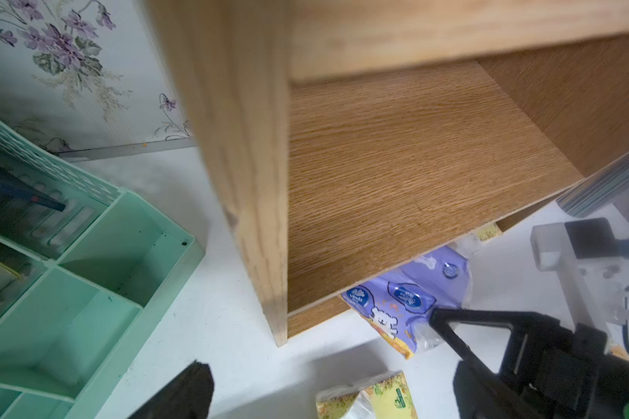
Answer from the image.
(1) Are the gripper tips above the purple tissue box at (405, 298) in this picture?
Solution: no
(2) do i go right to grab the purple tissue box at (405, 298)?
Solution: yes
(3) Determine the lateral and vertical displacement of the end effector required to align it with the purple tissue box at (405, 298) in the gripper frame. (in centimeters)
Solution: right 6.9 cm, then down 8.5 cm
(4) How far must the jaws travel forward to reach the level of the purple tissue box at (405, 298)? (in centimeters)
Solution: 13.4 cm
